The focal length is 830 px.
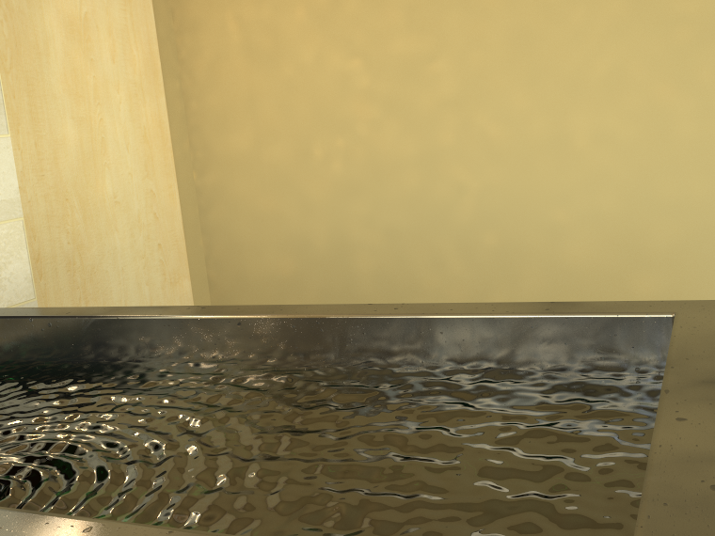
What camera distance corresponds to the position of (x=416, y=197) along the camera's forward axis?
419cm

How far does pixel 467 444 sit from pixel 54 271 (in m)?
2.82

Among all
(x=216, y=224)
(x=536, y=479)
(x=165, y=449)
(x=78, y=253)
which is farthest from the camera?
(x=216, y=224)

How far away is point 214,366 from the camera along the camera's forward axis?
74.9 inches

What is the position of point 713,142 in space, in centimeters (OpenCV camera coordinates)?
(154, -54, 360)

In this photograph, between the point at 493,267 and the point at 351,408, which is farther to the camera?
the point at 493,267

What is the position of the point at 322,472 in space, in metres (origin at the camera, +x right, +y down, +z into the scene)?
(-0.05, 0.31, 1.27)

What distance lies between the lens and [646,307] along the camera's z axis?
1.56 m

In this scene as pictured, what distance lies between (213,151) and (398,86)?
1.15 metres

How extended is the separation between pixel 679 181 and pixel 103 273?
268cm

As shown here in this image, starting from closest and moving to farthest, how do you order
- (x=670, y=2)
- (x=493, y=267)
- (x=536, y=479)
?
1. (x=536, y=479)
2. (x=670, y=2)
3. (x=493, y=267)

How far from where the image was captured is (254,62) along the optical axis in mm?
4384

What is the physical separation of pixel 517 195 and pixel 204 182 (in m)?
1.77

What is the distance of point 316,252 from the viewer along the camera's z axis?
4471mm

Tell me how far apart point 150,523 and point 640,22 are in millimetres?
3205

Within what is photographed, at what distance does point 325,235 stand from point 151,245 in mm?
901

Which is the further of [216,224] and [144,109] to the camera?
[216,224]

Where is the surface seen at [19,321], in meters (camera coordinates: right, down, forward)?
(-0.87, 0.14, 2.14)

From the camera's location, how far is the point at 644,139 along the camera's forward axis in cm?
370

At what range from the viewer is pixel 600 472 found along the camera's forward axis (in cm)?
117

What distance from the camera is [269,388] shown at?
1.70m

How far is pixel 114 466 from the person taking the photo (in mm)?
1367

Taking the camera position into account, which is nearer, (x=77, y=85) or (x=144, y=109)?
(x=77, y=85)
